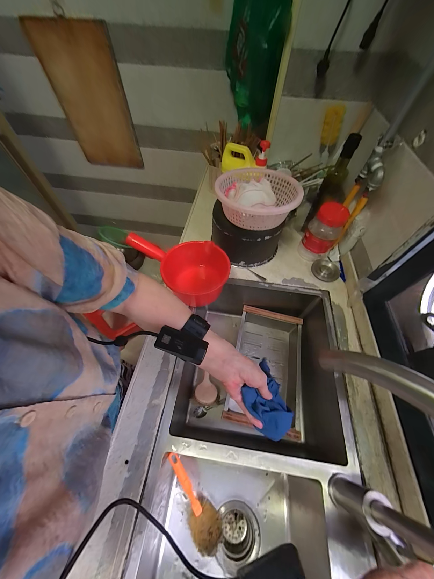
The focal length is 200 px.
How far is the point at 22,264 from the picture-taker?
180 millimetres

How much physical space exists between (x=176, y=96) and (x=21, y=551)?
122.5 centimetres

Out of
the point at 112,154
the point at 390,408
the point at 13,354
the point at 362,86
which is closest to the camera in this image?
the point at 13,354

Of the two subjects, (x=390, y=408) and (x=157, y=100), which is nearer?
(x=390, y=408)

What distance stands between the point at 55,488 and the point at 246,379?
0.793 ft

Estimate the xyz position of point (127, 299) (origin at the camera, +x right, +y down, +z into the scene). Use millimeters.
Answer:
(-135, 14, 302)

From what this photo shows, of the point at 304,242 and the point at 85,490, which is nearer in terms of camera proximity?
the point at 85,490

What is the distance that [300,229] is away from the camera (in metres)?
0.736

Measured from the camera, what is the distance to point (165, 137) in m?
0.936

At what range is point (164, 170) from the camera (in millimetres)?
1111

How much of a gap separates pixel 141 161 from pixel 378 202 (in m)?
1.101

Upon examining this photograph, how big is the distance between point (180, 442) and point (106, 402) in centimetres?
19.1

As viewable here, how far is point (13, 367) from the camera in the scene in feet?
0.548

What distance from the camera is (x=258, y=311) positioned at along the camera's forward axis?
0.684m

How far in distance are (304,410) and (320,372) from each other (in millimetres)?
121

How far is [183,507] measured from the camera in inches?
19.10

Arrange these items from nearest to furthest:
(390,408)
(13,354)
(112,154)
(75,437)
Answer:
(13,354) → (75,437) → (390,408) → (112,154)

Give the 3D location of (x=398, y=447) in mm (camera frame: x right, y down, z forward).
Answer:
(334, 289, 369)

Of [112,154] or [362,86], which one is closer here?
[362,86]

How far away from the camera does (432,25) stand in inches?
18.81

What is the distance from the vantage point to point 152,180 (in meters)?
1.188

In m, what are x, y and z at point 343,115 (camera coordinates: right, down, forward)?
(0.369, -0.506, 0.586)

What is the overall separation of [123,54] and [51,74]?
0.364 metres
